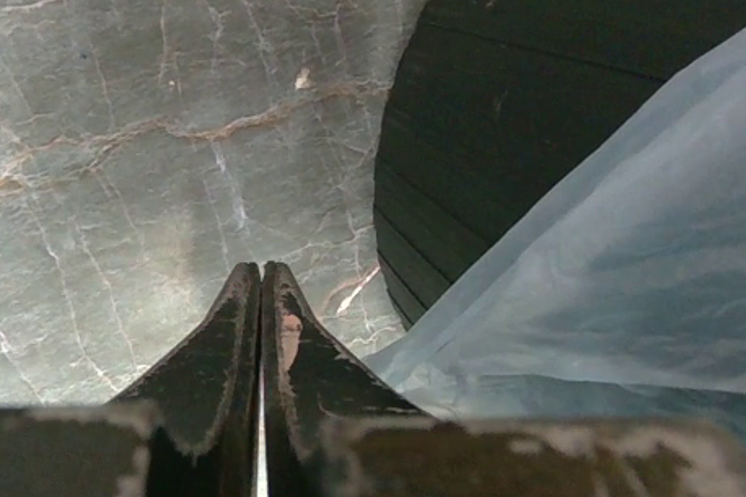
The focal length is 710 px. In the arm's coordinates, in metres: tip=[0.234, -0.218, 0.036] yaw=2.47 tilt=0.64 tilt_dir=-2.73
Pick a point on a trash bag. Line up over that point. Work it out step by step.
Trash bag: at (717, 281)
Where the gripper would land: (224, 235)
Gap right in the picture ~ 0.051 m
Gap up in the picture ~ 0.020 m (measured in the arm's xy plane; from this camera angle, the point appears below the landing spot)
Picture right, in the arm's axes = (cos(yaw), sin(yaw)) = (cos(2.47), sin(2.47)) = (-0.783, 0.622)
Picture up, in the arm's axes = (-sin(yaw), cos(yaw)) = (-0.622, -0.783)
Move = gap right * picture right + gap up * picture up = 0.051 * (-0.783, 0.622) + 0.020 * (-0.622, -0.783) = (-0.052, 0.016) m
Target = tip + move = (0.234, -0.218) + (-0.052, 0.016) = (0.182, -0.202) m
Length of the move = sqrt((-0.052)**2 + 0.016**2) = 0.054 m
Lined up already (within 0.02 m)? 0.054 >= 0.02, so no
